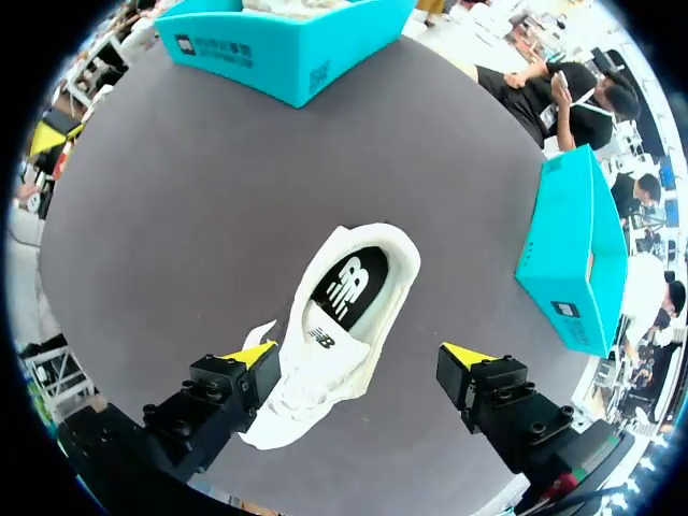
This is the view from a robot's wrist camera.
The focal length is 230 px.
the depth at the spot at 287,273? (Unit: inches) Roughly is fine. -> 10
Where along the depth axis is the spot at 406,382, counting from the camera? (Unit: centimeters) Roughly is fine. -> 27
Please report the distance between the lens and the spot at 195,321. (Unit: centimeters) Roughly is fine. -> 22
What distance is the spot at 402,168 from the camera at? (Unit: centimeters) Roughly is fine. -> 27
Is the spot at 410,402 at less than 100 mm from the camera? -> No
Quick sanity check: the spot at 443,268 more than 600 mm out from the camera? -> No
